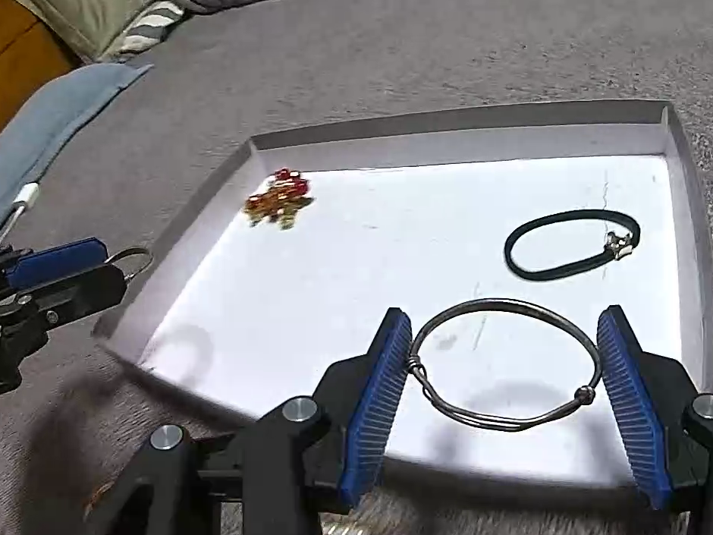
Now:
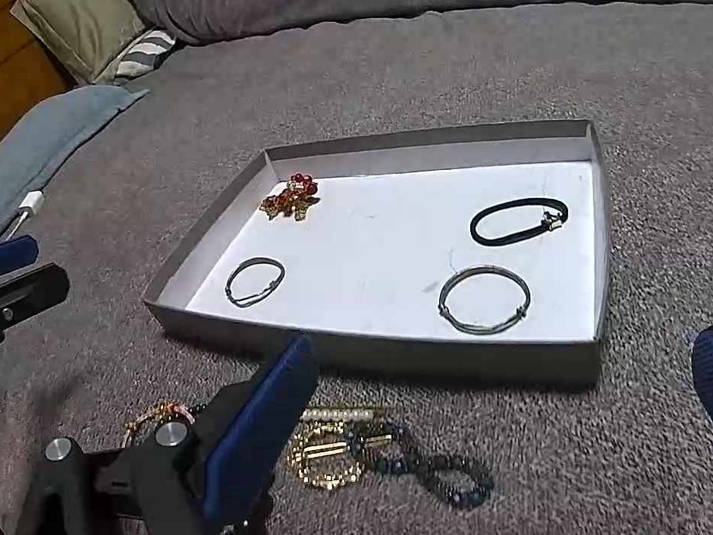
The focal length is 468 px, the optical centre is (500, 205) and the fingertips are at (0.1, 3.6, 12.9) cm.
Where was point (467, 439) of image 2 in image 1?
out of view
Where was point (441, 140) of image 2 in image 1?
[469, 125]
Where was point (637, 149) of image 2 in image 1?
out of view
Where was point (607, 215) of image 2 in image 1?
[699, 239]
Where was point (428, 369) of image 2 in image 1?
[445, 483]
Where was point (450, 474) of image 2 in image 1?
out of view
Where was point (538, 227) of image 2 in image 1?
[600, 254]
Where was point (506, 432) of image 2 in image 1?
out of view
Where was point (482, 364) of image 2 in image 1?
[519, 494]
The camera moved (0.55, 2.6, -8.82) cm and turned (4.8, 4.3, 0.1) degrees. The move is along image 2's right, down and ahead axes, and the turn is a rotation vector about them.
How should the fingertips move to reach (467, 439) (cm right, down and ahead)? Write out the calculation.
Same point in image 1: out of view, so can't triangulate
Depth by eye: about 19.0 cm
Right of the camera: about -1.5 cm
Down from the camera: about 10.4 cm
From the fingertips = (right, down, depth) - fingertips = (-1.5, 10.4, 19.0) - (0.1, 3.6, 12.9) = (-1.6, 6.8, 6.1) cm
Between the fingers? no
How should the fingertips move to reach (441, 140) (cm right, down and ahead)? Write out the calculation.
Same point in image 1: (469, 125)
Lens distortion: small
Corrected for the turn = (469, 125) rotated by (-4.8, -4.3, -0.1) degrees = (434, 165)
Parallax in y = 165 - 140 = 25 px
Pixels from centre = 165 - 205 = -40 px
Depth = (focal length * move down - pixels from centre * move ahead) / parallax = (468 * 2.6 - (-40) * (-8.82)) / 25 = (1216.8 - 352.8) / 25 = 864 / 25 = 34.6 cm
Right of the camera = (x - centre x) * depth / focal length = (441 - 500) * 34.6 / 468 = -4.4 cm
Down from the camera = (y - centre y) * depth / focal length = (140 - 205) * 34.6 / 468 = -4.8 cm
From the fingertips = (right, down, depth) - fingertips = (-4.4, -4.8, 34.6) - (0.1, 3.6, 12.9) = (-4.5, -8.4, 21.7) cm
Between the fingers? no
